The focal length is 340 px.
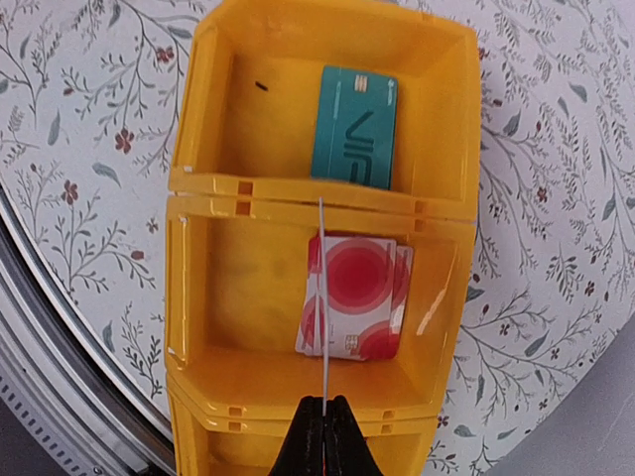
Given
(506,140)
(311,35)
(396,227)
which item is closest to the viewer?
(396,227)

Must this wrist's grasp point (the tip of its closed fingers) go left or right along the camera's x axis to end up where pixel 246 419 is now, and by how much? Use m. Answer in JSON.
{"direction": "left", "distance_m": 0.041}

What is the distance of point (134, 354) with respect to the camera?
23.2 centimetres

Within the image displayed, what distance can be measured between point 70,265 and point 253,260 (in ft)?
0.51

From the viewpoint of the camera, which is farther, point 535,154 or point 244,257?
point 535,154

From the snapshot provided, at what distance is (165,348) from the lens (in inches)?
7.94

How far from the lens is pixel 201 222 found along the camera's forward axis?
0.21 meters

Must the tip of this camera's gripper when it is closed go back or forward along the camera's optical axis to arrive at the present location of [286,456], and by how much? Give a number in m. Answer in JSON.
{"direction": "back", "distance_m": 0.031}

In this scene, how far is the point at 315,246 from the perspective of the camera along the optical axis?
23.3 centimetres

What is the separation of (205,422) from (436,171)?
0.673 ft

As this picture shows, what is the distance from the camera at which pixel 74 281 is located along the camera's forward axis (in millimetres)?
222

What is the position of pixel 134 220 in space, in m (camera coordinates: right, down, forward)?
(-0.137, -0.012, 0.225)

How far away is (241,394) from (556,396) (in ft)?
1.12

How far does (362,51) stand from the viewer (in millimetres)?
205

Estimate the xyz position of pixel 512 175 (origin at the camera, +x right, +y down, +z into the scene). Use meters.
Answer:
(0.166, -0.053, 0.256)

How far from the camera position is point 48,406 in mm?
223

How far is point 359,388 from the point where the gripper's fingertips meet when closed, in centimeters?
11.6

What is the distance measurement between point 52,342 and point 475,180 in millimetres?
347

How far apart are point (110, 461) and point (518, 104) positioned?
0.51 metres

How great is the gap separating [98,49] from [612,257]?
0.55 meters

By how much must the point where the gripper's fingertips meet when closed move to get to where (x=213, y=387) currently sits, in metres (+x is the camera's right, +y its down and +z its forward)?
(-0.064, 0.037, 0.086)

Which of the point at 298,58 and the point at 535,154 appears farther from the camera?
the point at 535,154

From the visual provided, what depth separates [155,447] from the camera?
24.2cm

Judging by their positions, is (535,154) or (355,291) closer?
(355,291)

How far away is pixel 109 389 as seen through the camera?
23.4cm

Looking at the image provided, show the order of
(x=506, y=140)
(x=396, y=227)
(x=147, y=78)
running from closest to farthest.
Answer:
(x=396, y=227), (x=147, y=78), (x=506, y=140)

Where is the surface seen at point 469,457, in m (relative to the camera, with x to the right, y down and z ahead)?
(0.158, 0.232, 0.277)
